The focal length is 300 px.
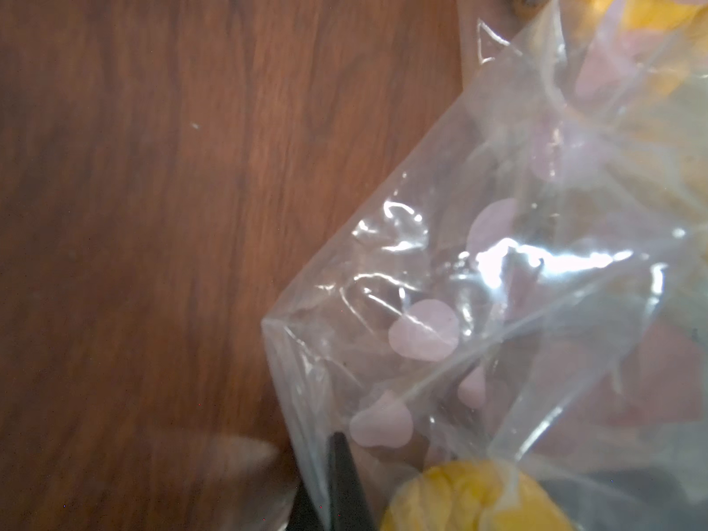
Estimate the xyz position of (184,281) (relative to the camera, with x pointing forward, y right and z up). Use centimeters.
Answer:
(6.7, -4.0, -0.4)

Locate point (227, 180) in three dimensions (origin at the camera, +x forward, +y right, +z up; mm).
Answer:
(72, -32, 20)

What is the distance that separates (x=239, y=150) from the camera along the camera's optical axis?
0.07 m

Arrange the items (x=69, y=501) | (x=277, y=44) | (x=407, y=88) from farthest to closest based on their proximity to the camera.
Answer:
1. (x=407, y=88)
2. (x=277, y=44)
3. (x=69, y=501)

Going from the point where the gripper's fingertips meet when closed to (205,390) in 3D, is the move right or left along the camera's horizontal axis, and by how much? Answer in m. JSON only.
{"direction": "left", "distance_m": 0.030}

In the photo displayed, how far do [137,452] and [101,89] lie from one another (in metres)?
0.07

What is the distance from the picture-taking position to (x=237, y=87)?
7.3cm

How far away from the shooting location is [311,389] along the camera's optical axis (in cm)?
8.6

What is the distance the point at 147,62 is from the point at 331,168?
0.05m

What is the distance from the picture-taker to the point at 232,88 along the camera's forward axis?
2.83 inches

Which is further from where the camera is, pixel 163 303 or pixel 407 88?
pixel 407 88

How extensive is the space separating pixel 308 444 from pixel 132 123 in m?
0.09

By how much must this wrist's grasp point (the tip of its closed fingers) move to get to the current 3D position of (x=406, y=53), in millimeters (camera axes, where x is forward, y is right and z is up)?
(10, 24, 120)

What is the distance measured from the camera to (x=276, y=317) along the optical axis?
0.08 m

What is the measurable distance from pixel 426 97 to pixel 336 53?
37 mm

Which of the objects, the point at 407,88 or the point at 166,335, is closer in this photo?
the point at 166,335

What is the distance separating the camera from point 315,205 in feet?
0.29

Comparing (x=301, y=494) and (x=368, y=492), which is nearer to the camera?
(x=301, y=494)

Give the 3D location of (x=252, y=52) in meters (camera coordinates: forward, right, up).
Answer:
(0.074, -0.026, 0.050)

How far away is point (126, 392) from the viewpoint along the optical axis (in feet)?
0.20

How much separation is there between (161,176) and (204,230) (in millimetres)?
14

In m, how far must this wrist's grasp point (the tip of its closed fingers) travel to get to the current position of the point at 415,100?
0.11

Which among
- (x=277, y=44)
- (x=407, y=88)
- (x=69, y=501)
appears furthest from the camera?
(x=407, y=88)

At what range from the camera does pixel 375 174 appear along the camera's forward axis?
99mm

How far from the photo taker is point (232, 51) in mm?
71

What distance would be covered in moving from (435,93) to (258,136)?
0.227ft
